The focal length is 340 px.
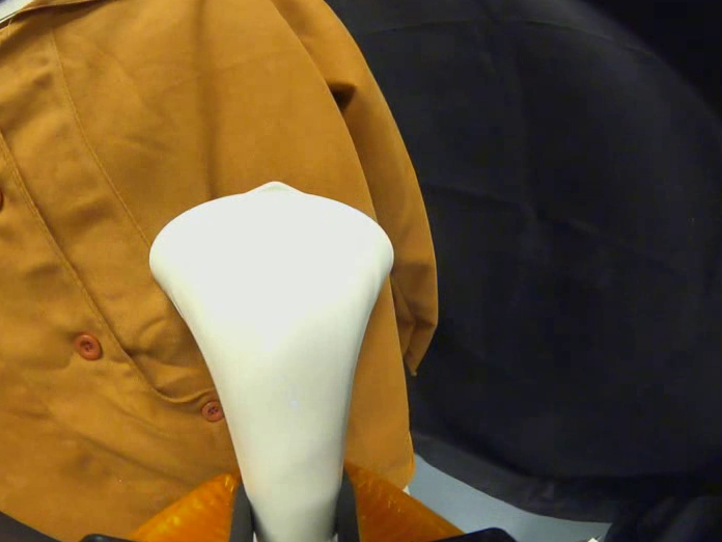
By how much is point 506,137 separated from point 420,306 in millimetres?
371

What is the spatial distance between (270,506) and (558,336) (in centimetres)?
57.5

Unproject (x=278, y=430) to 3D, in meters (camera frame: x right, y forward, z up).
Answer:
(-0.025, 0.097, -0.059)

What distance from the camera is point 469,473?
0.826 metres

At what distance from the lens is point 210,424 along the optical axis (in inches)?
6.21

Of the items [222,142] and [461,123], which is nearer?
[222,142]

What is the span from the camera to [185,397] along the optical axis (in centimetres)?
14.8

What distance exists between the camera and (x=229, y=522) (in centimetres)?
7.2

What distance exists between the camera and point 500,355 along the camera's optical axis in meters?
0.622

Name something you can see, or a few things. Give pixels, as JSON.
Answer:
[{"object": "white smooth plastic steamer", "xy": [273, 351]}]

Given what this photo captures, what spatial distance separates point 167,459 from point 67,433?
0.210ft

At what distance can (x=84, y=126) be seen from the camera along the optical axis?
10.1 cm

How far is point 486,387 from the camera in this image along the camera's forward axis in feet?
2.213

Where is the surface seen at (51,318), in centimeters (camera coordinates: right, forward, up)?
(-14.3, 10.9, -1.9)

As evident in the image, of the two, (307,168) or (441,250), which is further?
(441,250)

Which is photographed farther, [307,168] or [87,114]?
[307,168]

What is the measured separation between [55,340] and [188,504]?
0.112m

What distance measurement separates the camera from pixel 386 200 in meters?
0.224
